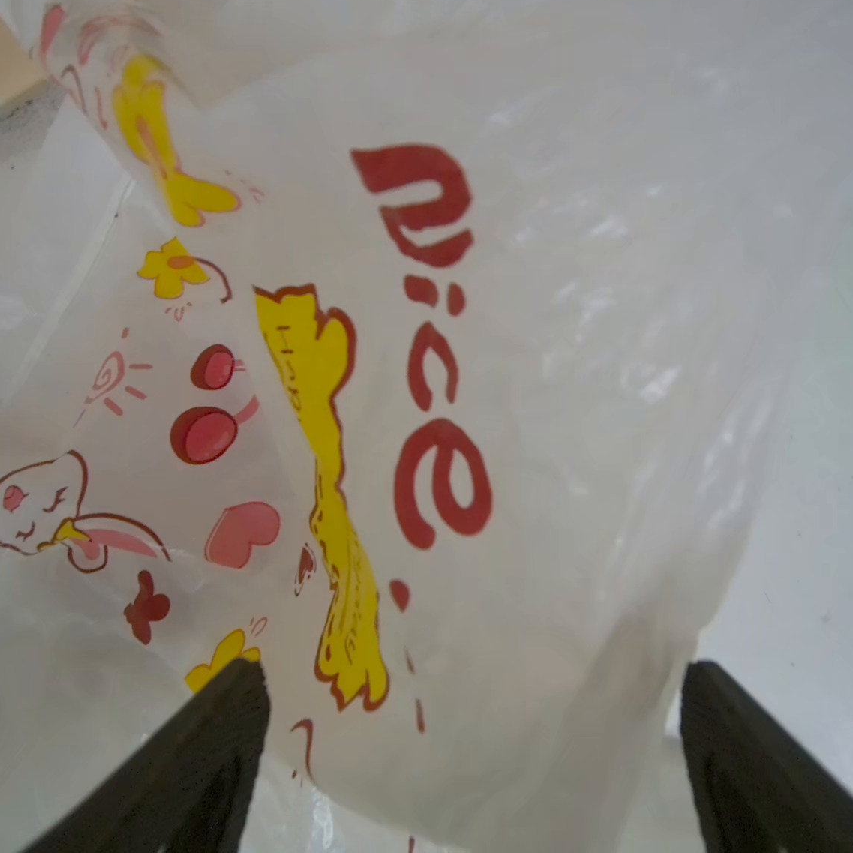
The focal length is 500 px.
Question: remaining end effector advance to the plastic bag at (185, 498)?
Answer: 11.5 cm

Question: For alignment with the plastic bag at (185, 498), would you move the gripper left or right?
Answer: left

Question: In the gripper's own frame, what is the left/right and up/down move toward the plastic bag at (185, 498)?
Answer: 12.7 cm left, 4.6 cm down

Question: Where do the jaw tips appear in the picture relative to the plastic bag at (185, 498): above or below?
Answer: below

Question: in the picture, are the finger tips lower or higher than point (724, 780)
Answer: higher

